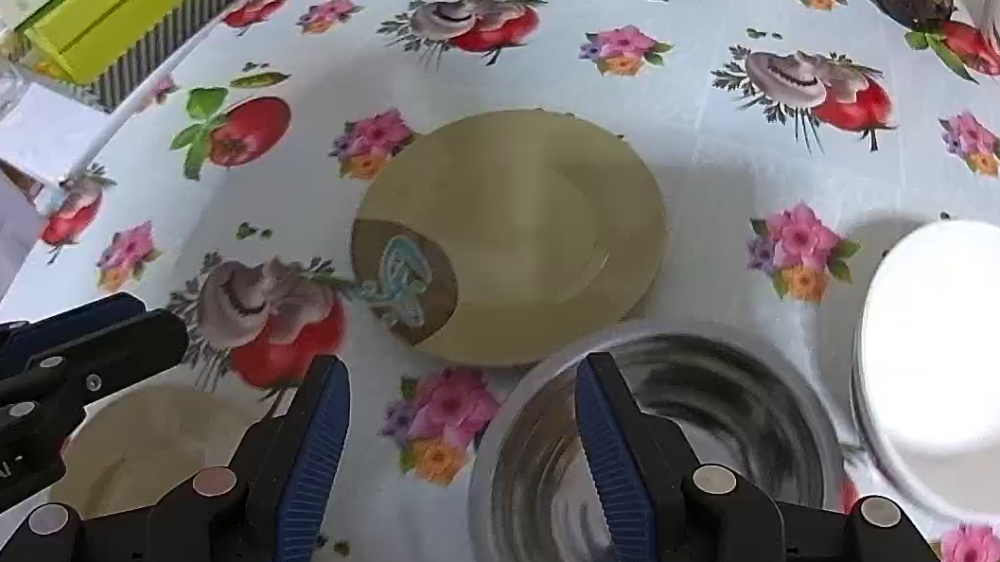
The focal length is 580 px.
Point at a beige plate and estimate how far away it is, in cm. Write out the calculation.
Pixel: (513, 234)
Opposite edges: (369, 300), (647, 168)
Size in the image = sqrt((647 - 369)^2 + (300 - 168)^2) = 308 px
True size ≈ 14.7 cm
Distance = focal length * true size / size in the image = 580 * 14.7 / 308 = 27.7 cm
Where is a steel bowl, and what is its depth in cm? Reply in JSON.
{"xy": [744, 409], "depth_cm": 18.5}
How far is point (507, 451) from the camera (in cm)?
19.0
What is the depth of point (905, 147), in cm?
26.4
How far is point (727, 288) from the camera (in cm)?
24.4
